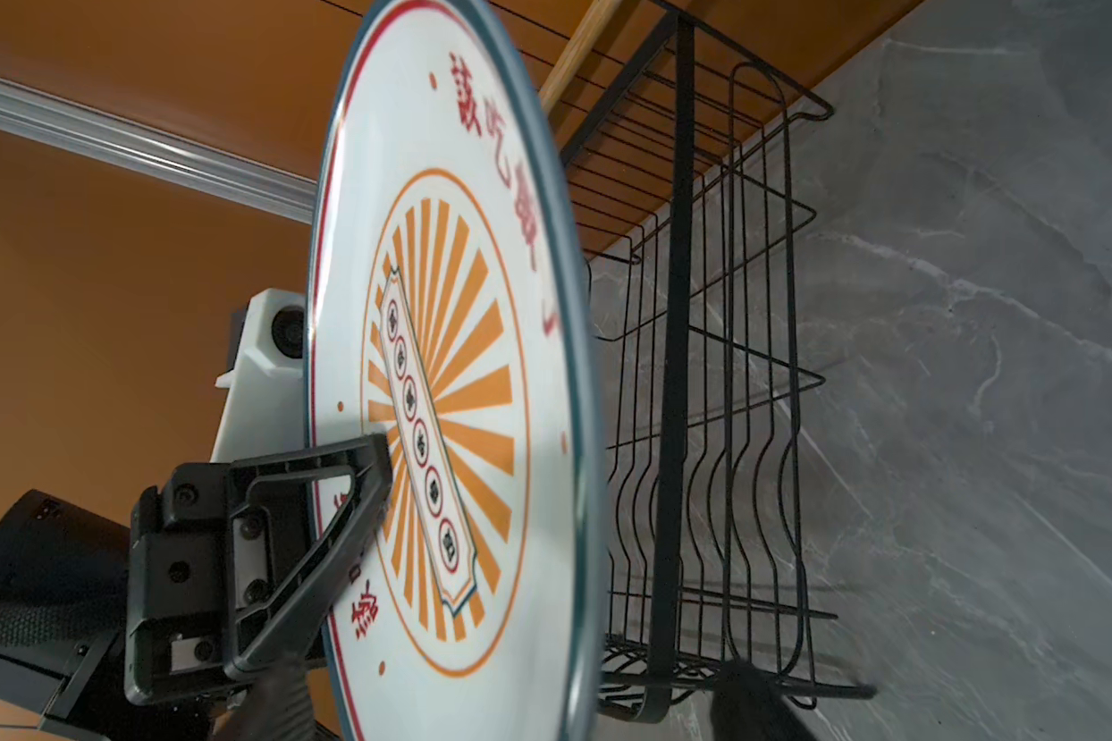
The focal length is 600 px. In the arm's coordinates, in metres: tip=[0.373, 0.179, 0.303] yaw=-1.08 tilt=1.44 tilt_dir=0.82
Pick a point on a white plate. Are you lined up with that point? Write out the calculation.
White plate: pixel (448, 308)
Spot straight below the gripper: (541, 693)
Offset right in the image ≈ 0.000 m
Offset up in the image ≈ 0.074 m
Image right, in the arm's axes = (cos(yaw), sin(yaw)) = (cos(-1.08), sin(-1.08)) = (0.471, -0.882)
Image up, in the arm's axes = (-sin(yaw), cos(yaw)) = (0.882, 0.471)
Move = offset right × image right + offset up × image up = 0.000 × (0.471, -0.882) + 0.074 × (0.882, 0.471) = (0.065, 0.035) m
Target = tip + move = (0.373, 0.179) + (0.065, 0.035) = (0.438, 0.214) m
Length of the move = √(0.065² + 0.035²) = 0.074 m
Lined up (within 0.02 m)? 0.074 ≥ 0.02, so no
